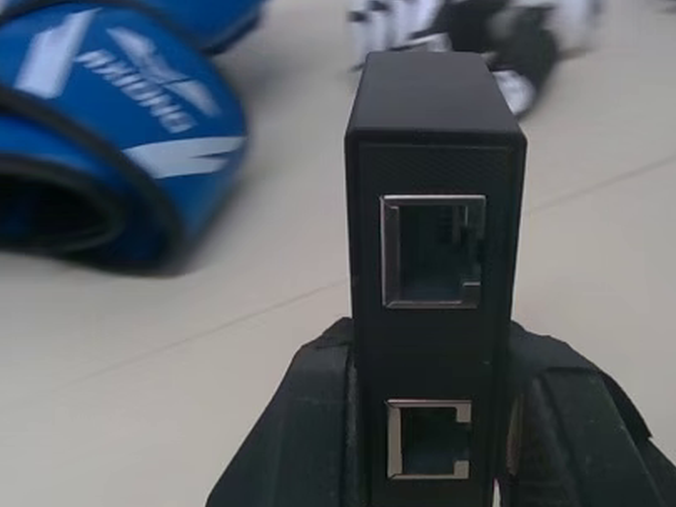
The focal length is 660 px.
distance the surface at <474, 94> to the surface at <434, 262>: 1.0 inches
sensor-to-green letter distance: Not found
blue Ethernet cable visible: No
